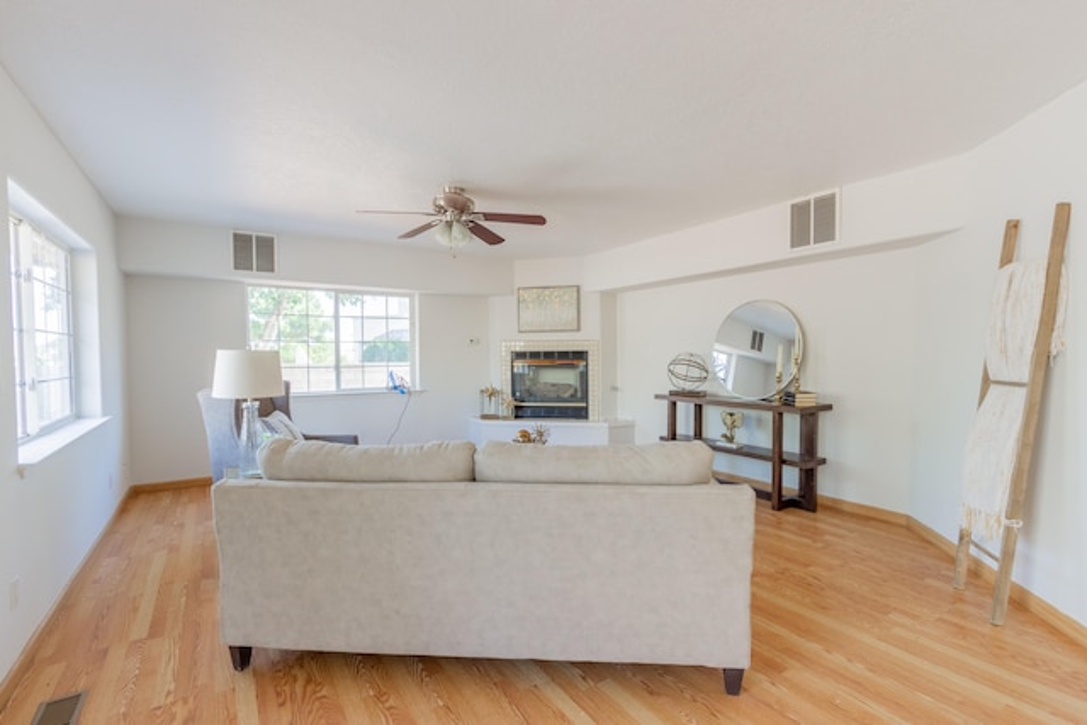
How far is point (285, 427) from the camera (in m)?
3.503
